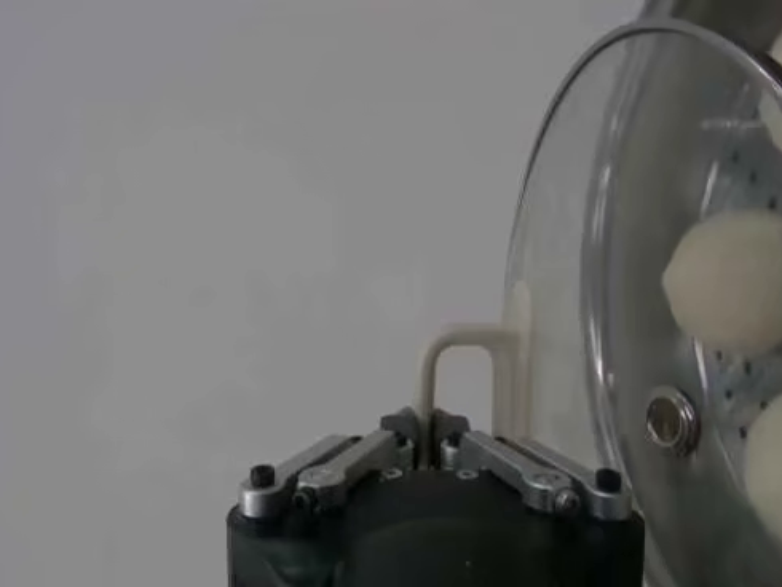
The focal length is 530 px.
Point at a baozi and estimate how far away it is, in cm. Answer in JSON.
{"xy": [736, 281], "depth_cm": 23.5}
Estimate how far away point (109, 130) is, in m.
0.51
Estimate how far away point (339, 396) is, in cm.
52.7
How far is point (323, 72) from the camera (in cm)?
50.8
